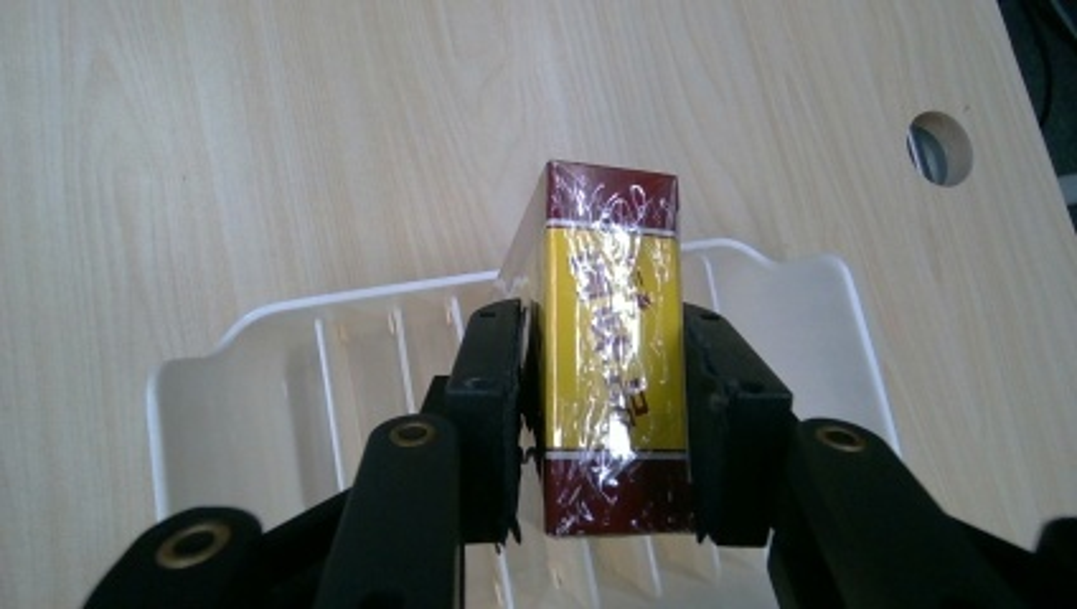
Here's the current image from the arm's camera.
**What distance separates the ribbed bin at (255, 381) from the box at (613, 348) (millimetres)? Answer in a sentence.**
The box at (613, 348) lies at a distance from the ribbed bin at (255, 381) of about 208 mm.

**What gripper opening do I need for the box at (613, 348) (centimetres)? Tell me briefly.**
The box at (613, 348) has a width of 2.3 cm.

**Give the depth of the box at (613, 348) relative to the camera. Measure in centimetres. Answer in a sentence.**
In this image, the depth of the box at (613, 348) is roughly 8.7 cm.

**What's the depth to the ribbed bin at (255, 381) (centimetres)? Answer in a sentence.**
Measured from the camera, the ribbed bin at (255, 381) is 24.2 cm away.

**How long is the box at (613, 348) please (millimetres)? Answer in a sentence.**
The span of the box at (613, 348) along its longest direction is 58 mm.

